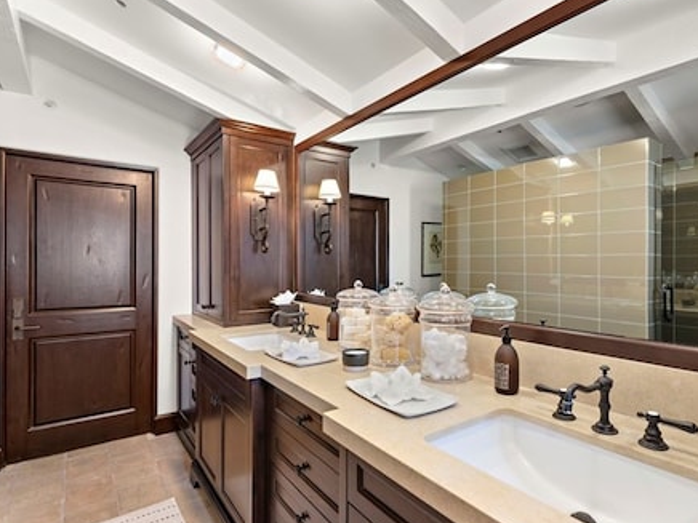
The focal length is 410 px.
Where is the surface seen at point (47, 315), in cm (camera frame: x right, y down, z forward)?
(-206, 38, 311)

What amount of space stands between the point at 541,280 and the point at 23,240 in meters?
3.30

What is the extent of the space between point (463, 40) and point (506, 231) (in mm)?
846

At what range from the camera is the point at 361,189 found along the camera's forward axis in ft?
8.27

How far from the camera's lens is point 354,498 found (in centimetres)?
105

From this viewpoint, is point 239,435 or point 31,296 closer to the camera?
point 239,435

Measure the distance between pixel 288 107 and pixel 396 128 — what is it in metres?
1.06

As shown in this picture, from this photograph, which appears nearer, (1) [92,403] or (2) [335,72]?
(2) [335,72]

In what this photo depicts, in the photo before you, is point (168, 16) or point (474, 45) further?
point (168, 16)

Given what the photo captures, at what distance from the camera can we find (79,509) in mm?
2417

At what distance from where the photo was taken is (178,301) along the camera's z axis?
11.5 ft

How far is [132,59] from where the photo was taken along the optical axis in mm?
2700

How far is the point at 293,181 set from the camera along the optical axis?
122 inches

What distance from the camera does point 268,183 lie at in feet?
9.28

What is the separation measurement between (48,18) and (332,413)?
2.62 m

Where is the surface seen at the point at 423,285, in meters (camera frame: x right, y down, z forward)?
(0.41, 0.13, 2.13)

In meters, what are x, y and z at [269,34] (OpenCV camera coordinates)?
(-0.40, -1.20, 2.25)

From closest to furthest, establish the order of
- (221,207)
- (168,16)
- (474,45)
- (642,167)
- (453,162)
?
(642,167), (474,45), (453,162), (168,16), (221,207)

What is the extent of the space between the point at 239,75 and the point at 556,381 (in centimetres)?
261

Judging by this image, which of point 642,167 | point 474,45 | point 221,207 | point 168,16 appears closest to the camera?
point 642,167

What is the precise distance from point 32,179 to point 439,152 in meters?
2.78

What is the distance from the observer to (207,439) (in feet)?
7.52

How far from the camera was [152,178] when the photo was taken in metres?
3.44
